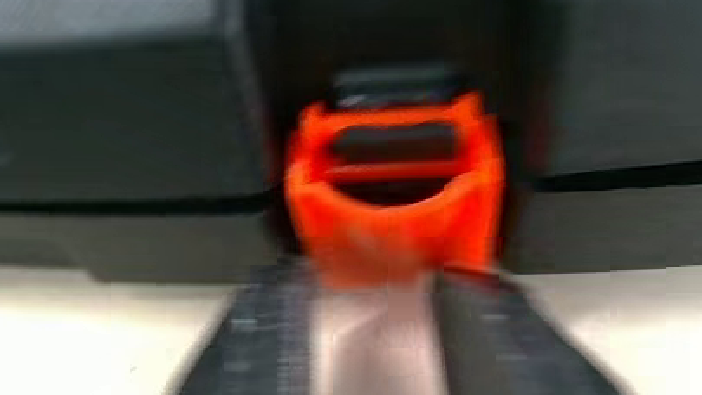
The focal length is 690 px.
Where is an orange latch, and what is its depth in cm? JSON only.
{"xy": [392, 187], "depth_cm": 9.4}
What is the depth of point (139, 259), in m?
0.119
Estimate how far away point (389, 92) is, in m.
0.093
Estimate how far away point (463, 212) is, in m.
0.092
